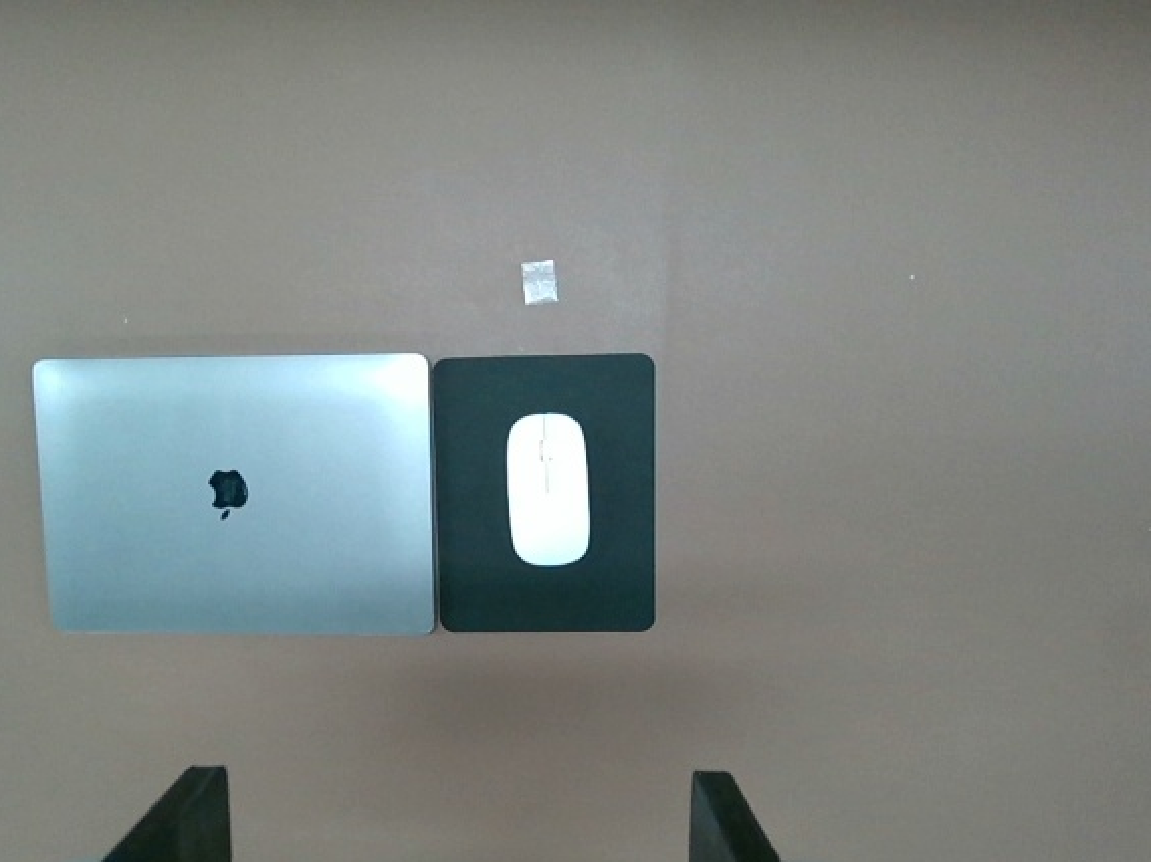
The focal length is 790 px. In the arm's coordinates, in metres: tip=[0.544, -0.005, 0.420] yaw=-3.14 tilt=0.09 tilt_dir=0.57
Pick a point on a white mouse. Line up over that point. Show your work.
White mouse: at (548, 443)
Going straight down, the gripper lands at: (539, 500)
Gap right in the image: about 0.007 m
Gap up in the image: about 0.042 m
Image right, in the arm's axes = (cos(yaw), sin(yaw)) = (cos(-3.14), sin(-3.14)) = (-1.000, -0.002)
Image up, in the arm's axes = (-sin(yaw), cos(yaw)) = (0.002, -1.000)
Move = gap right * image right + gap up * image up = 0.007 * (-1.000, -0.002) + 0.042 * (0.002, -1.000) = (-0.007, -0.042) m
Target = tip + move = (0.544, -0.005) + (-0.007, -0.042) = (0.537, -0.047) m
Length of the move = sqrt((-0.007)^2 + (-0.042)^2) = 0.043 m
Already lined up (within 0.02 m)? 0.043 >= 0.02, so no
